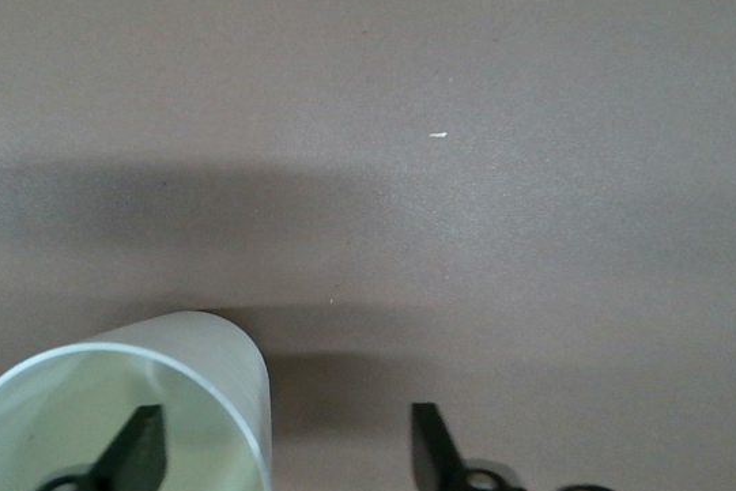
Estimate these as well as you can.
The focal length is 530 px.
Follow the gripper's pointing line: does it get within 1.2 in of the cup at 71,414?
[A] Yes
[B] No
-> [B] No
